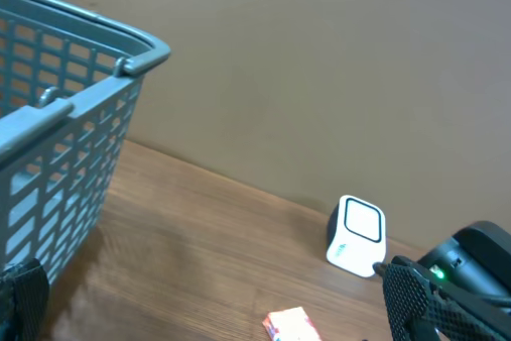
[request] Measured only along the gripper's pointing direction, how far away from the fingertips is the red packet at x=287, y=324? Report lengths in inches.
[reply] 8.0 inches
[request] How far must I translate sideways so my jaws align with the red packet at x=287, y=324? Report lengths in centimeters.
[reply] 8.7 centimeters right
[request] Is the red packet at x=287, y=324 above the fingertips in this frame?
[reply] no
